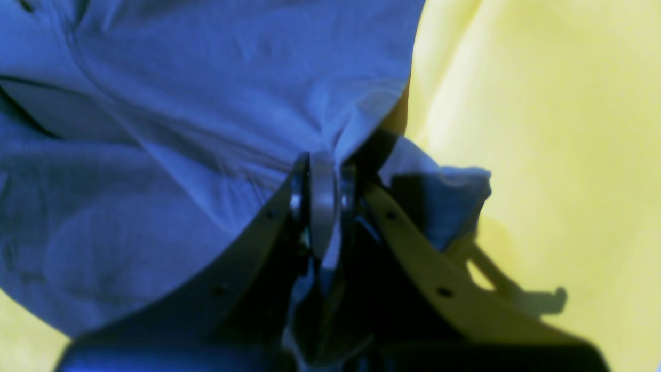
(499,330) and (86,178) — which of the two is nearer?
(499,330)

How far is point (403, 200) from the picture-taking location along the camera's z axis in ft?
0.44

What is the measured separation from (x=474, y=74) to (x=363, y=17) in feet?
0.21

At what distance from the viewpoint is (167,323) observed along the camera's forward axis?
48mm

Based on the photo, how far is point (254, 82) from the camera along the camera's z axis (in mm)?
144

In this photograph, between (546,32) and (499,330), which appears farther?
(546,32)

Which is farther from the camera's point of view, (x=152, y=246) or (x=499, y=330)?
(x=152, y=246)

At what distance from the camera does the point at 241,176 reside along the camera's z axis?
145 mm

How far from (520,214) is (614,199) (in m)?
0.05

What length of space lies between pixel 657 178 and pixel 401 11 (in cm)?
15.8

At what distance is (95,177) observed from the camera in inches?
5.96

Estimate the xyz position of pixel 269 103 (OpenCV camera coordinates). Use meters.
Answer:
(-0.030, -0.040, 0.141)

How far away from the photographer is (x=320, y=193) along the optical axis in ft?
0.31

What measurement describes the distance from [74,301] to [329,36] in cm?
18.9

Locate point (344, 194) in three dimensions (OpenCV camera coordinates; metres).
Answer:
(0.005, 0.003, 0.094)

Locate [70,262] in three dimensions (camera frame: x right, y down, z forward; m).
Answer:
(-0.138, 0.040, 0.153)

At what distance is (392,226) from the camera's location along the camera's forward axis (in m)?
0.08

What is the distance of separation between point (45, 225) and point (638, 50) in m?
0.32

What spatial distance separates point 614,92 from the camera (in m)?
0.15

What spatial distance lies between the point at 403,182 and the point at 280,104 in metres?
0.07

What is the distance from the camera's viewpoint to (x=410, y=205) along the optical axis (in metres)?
0.13
